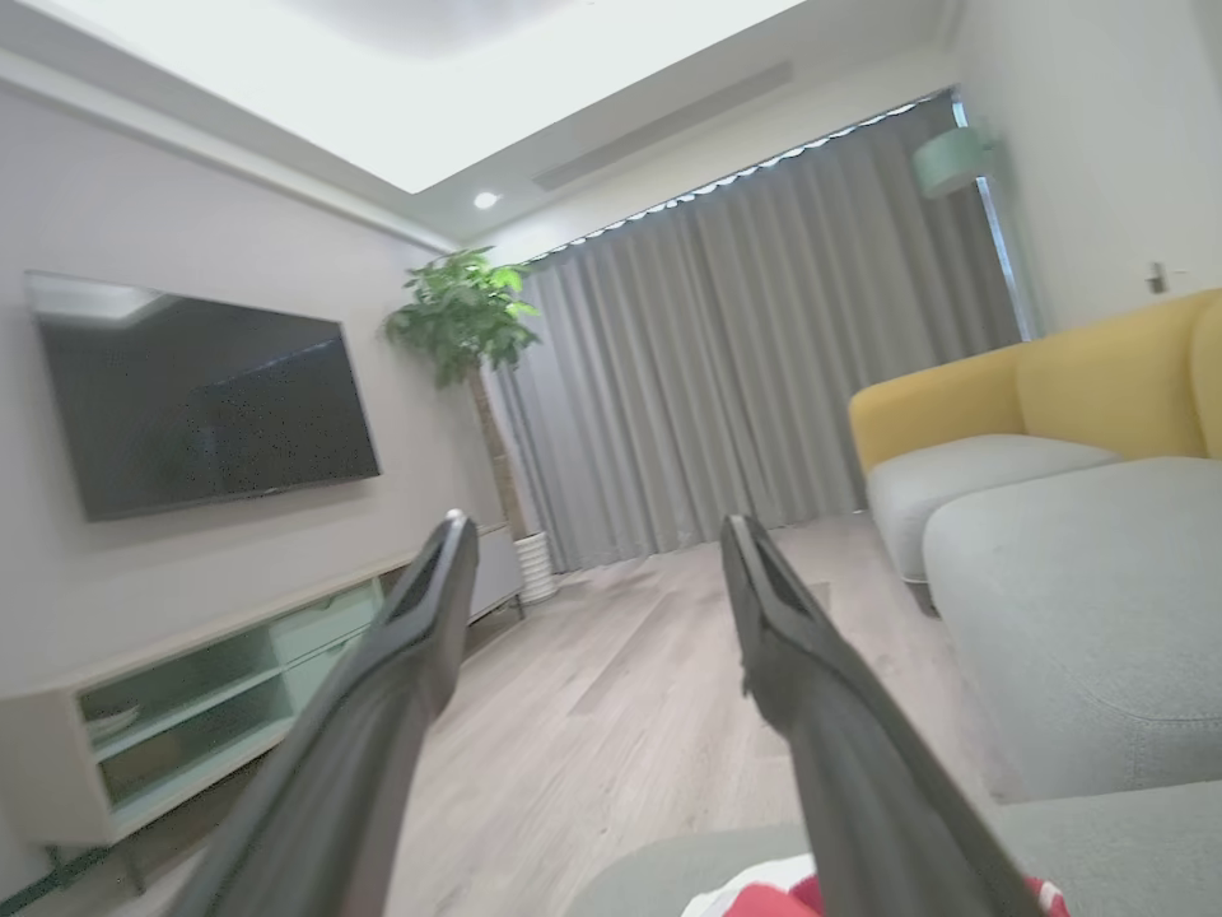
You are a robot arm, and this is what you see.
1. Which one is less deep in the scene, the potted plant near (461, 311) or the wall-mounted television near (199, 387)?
wall-mounted television
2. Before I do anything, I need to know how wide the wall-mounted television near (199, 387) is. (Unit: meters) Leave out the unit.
0.725
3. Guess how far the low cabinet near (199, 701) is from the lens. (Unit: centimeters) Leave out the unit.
165.6
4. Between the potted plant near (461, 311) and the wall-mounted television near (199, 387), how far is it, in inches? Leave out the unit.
55.3
